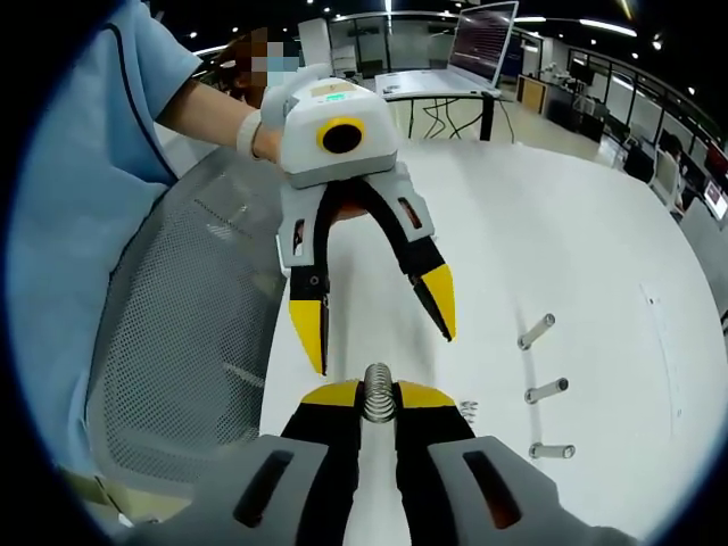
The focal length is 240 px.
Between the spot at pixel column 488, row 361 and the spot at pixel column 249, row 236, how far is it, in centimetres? distance from the spot at pixel column 249, row 236 to the spot at pixel column 488, row 361 is roughly 32.4 centimetres
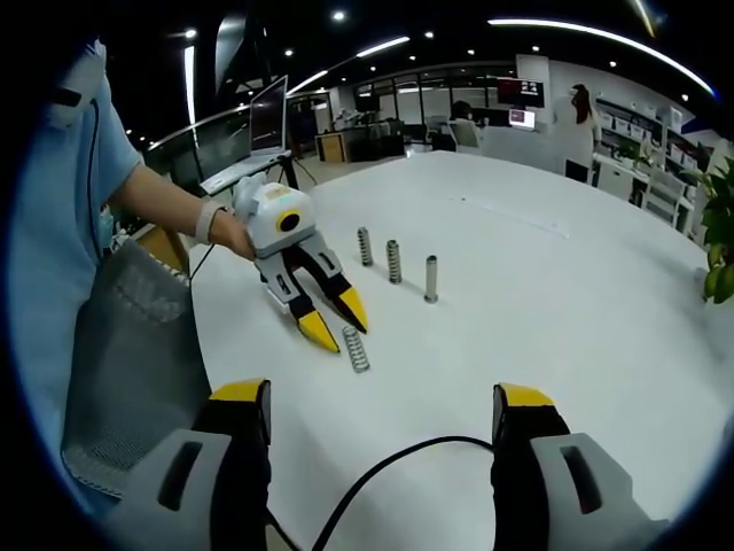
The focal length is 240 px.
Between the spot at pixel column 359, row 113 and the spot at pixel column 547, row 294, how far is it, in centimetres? distance from the spot at pixel column 547, row 294 to the spot at pixel column 359, row 113 is roughly 542.2 centimetres
